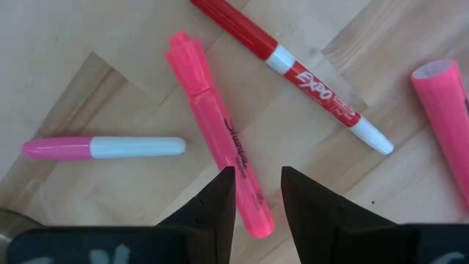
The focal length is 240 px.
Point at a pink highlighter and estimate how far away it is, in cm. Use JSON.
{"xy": [185, 56], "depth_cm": 11.2}
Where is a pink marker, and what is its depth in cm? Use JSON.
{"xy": [75, 147], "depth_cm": 12.8}
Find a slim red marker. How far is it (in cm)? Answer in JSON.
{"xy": [237, 24], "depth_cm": 11.1}
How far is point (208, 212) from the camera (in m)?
0.07
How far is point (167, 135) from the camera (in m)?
0.14
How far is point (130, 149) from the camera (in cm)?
13.2
